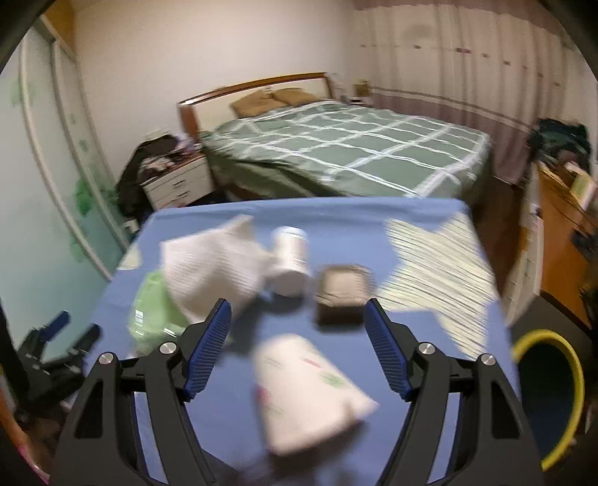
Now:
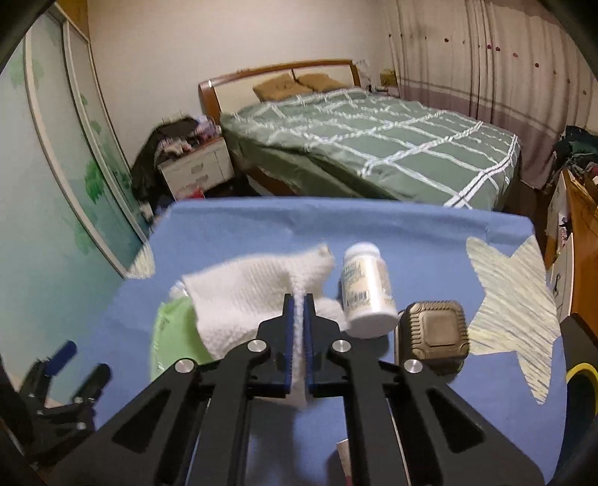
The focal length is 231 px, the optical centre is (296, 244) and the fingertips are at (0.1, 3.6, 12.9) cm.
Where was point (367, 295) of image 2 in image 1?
[282, 258]
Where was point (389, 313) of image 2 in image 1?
[301, 271]
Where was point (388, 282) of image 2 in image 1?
[305, 252]
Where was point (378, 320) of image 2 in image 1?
[289, 276]
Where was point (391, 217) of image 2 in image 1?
[318, 208]
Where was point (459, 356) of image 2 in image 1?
[357, 304]
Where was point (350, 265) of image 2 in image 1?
[273, 240]
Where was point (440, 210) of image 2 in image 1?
[364, 200]
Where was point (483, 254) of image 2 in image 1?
[401, 231]
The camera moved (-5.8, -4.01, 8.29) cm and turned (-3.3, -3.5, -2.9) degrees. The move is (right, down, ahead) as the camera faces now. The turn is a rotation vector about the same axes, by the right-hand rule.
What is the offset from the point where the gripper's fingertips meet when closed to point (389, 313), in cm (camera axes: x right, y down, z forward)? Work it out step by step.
Match in image 1: (301, 271)
Lens distortion: too large to triangulate
Depth by eye ~ 16.4 cm
Right of the camera ~ 7.3 cm
Down from the camera ~ 5.4 cm
Offset = (right, down, depth) - fingertips = (7.3, 5.4, 16.4) - (0.1, 3.6, 12.9) = (7.2, 1.8, 3.5) cm
Between the fingers? no
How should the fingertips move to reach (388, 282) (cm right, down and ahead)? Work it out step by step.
Match in image 1: (305, 252)
Lens distortion: too large to triangulate
Depth by eye ~ 18.6 cm
Right of the camera ~ 7.9 cm
Down from the camera ~ 3.3 cm
Offset = (right, down, depth) - fingertips = (7.9, 3.3, 18.6) - (0.1, 3.6, 12.9) = (7.8, -0.3, 5.7) cm
Between the fingers? no
